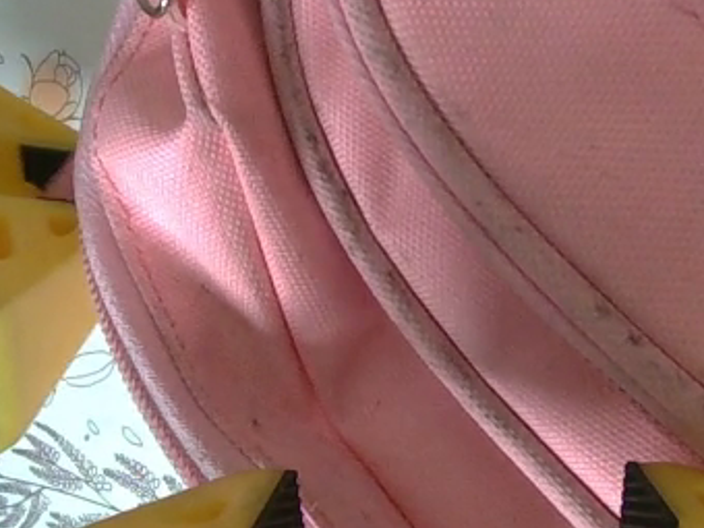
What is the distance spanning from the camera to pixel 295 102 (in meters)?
0.113

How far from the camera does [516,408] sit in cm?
10.6

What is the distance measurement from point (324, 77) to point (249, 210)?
0.021 meters

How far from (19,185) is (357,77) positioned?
2.95 inches

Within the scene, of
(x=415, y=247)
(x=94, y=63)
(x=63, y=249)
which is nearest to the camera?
(x=415, y=247)

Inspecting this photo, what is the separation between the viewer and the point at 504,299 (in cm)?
10.2

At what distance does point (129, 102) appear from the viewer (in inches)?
4.60

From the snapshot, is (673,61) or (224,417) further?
(224,417)

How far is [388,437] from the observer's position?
0.121m

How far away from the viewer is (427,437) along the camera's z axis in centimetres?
11.9

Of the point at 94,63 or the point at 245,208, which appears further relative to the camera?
the point at 94,63

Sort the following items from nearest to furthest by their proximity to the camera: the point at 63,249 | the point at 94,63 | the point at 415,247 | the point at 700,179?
1. the point at 700,179
2. the point at 415,247
3. the point at 63,249
4. the point at 94,63

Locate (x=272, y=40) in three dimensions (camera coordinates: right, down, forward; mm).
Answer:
(-11, -31, 113)

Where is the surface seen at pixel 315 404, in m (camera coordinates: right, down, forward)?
(-0.005, 0.021, 0.123)

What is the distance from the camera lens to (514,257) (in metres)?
0.096

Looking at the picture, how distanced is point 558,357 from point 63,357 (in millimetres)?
84

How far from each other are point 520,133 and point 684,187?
0.020 metres

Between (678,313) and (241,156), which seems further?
(241,156)

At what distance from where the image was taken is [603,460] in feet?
0.324

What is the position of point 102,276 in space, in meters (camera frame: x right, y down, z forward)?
(-0.036, 0.002, 0.122)

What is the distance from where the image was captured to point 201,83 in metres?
0.110

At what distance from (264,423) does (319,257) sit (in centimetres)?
2.5

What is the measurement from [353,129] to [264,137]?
0.013 meters
